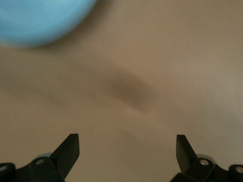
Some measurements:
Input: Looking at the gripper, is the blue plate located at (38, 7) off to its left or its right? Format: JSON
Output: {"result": "left"}
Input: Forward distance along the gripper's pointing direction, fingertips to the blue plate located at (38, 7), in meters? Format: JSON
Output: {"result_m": 0.032}
